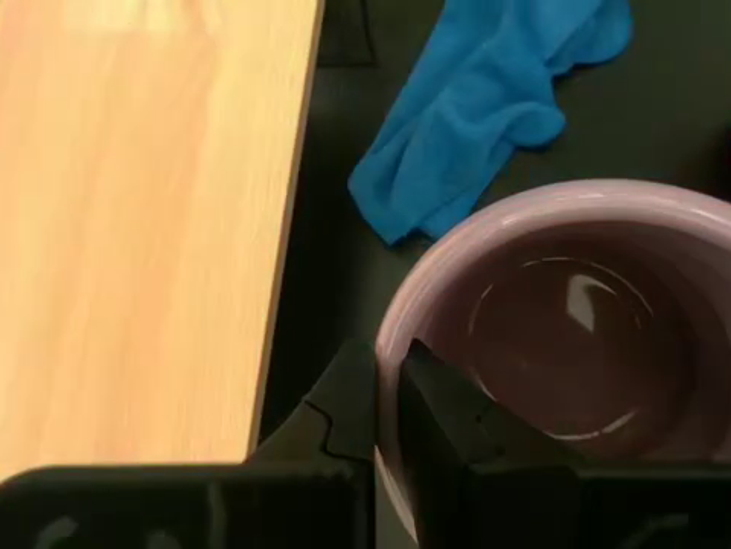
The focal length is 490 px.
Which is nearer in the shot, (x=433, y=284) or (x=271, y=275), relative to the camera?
(x=433, y=284)

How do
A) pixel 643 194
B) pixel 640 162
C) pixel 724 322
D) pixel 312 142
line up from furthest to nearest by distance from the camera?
pixel 312 142 → pixel 640 162 → pixel 724 322 → pixel 643 194

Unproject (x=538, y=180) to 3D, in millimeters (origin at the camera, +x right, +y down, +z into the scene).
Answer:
(123, -67, 360)

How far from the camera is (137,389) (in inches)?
8.72

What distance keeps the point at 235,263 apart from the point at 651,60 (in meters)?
0.332

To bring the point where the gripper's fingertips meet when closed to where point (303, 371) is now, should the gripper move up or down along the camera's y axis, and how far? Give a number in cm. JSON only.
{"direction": "down", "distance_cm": 5.1}

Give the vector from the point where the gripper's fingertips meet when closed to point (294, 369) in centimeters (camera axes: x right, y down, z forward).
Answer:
(-5.7, 5.0, 25.2)

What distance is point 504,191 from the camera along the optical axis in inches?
14.27

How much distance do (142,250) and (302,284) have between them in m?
0.152

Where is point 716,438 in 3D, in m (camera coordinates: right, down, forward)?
(0.091, 0.043, 0.131)

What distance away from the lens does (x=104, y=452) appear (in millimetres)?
218

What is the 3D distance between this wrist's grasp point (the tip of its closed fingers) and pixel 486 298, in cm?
4.9

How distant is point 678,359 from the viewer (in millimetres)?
139

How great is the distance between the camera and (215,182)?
236 millimetres

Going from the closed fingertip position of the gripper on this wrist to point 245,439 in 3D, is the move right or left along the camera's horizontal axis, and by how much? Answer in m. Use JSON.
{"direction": "left", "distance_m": 0.056}

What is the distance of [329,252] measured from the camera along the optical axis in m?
0.375

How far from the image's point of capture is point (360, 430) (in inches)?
2.56

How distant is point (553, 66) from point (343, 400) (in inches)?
14.10

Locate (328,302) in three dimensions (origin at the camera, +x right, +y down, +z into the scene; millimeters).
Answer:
(-28, 21, 368)

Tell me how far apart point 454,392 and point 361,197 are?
0.950 feet

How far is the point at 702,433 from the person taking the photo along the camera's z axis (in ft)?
0.443

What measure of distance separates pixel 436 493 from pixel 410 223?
0.930ft

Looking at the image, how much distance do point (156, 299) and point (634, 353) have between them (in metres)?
0.196

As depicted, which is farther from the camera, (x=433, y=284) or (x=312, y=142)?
(x=312, y=142)

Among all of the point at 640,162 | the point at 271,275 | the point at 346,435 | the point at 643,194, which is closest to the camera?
the point at 346,435

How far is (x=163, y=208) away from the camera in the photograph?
238 mm

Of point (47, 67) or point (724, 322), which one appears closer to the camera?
point (724, 322)
